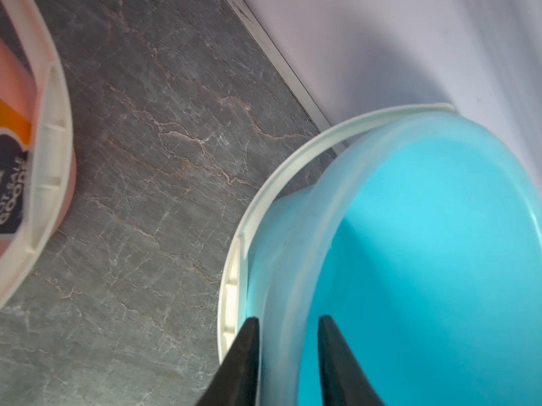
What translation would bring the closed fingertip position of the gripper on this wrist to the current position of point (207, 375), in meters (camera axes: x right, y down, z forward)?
(-0.067, 0.110, 0.136)

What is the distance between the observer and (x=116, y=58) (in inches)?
8.63

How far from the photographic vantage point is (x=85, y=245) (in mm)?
203

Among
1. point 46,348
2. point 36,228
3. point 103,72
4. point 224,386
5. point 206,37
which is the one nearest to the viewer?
point 224,386

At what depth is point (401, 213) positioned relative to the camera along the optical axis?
168 mm

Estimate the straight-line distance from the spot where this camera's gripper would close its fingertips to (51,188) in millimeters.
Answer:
123

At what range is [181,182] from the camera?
0.766 ft

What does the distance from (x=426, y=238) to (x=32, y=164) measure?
0.235 meters

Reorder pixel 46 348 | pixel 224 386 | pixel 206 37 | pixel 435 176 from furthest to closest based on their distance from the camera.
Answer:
pixel 206 37, pixel 46 348, pixel 435 176, pixel 224 386

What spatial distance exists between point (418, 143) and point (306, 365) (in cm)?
11.2

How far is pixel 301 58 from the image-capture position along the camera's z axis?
0.924 feet

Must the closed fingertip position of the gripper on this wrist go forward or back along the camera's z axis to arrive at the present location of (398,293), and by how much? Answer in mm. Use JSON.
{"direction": "forward", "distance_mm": 95}

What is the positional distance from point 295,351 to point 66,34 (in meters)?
0.291

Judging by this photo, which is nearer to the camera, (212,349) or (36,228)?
(36,228)

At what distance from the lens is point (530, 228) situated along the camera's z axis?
0.417 feet

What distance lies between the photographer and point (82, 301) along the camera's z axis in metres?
0.200

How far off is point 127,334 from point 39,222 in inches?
5.68

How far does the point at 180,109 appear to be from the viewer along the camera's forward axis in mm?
237

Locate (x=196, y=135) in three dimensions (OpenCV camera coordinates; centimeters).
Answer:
(-7.6, -6.6, 24.2)

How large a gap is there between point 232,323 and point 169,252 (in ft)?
0.378

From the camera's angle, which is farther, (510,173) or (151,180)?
(151,180)

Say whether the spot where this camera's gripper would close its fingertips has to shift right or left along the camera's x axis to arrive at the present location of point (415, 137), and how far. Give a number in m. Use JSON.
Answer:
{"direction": "right", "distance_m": 0.055}

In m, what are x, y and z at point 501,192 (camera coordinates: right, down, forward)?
(0.136, -0.006, 0.126)

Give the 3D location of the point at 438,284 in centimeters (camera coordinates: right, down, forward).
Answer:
(13.1, 5.9, 17.1)

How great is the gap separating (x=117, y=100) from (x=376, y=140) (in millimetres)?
234

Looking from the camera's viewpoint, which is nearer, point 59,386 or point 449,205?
point 449,205

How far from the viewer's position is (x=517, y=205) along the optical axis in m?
0.127
